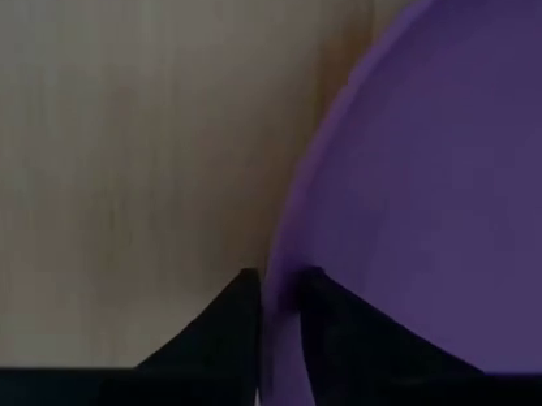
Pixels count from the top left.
### At what distance from the camera does the spot at (x=90, y=138) appear?
1) 10.1 cm 2) 20.5 cm
1

### Estimate depth: the spot at (x=396, y=302).
1) 12.3 cm 2) 22.7 cm
1

### When you look at this picture and think about how far things are from the camera, which would you say is nearer, the spot at (x=442, y=324) or the spot at (x=328, y=353)?
1) the spot at (x=328, y=353) 2) the spot at (x=442, y=324)
1

### Find the distance between the spot at (x=318, y=59) and the camera.
1) 1.3 cm 2) 5.4 cm 3) 11.1 cm 4) 2.6 cm
3

### Is the separation between the spot at (x=9, y=331) and the camera under 20 cm?
1) Yes 2) No
1

